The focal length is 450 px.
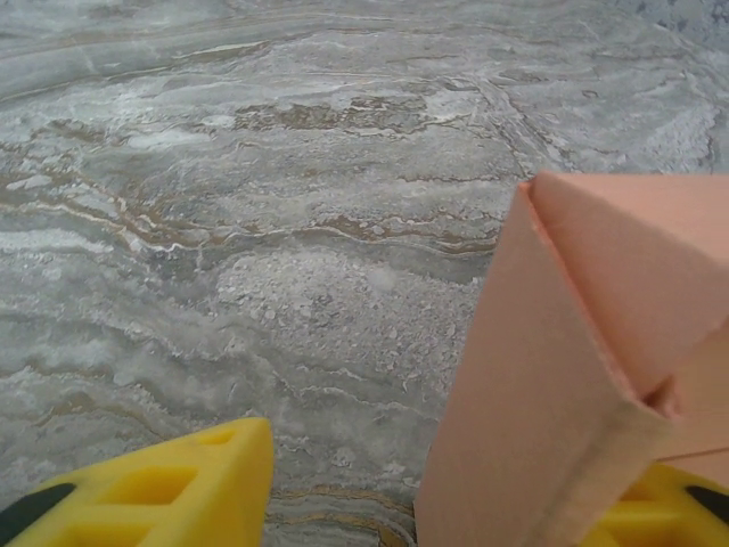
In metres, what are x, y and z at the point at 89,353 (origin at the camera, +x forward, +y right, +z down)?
(0.145, -0.092, 0.026)

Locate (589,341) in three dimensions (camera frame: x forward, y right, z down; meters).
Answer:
(0.050, 0.024, 0.007)

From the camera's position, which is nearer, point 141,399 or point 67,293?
point 141,399

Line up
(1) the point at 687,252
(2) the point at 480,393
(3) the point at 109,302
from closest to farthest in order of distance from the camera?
(1) the point at 687,252, (2) the point at 480,393, (3) the point at 109,302

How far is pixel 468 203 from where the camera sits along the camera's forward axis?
0.224m

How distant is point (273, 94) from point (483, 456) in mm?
252

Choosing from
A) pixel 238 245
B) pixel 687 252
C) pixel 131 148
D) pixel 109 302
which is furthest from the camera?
pixel 131 148

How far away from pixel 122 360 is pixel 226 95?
178mm

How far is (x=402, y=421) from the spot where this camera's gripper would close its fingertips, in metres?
0.054

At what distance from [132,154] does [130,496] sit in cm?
19.1

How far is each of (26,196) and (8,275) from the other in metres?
0.045

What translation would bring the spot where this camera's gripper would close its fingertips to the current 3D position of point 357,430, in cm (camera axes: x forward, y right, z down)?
(4.8, -0.5, 1.4)

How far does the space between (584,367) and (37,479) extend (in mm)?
141

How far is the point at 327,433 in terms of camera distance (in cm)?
13.9

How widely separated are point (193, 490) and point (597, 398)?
0.054m

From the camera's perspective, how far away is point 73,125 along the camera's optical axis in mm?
224

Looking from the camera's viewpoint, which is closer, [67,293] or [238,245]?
[67,293]

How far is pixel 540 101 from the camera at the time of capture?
31.2cm

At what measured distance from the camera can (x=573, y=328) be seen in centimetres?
5.3

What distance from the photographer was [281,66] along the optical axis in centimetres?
29.6

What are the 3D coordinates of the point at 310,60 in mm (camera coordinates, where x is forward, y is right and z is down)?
(307, -41, -147)

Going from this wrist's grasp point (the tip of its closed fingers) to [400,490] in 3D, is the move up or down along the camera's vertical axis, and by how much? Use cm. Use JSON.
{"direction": "down", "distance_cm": 2.8}

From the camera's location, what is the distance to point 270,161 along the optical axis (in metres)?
0.226

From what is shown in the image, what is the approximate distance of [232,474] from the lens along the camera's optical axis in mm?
71

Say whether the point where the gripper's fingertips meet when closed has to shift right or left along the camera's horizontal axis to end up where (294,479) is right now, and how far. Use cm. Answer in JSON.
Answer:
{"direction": "left", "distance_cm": 2.3}

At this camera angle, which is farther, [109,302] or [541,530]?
[109,302]

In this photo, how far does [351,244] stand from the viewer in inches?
7.67
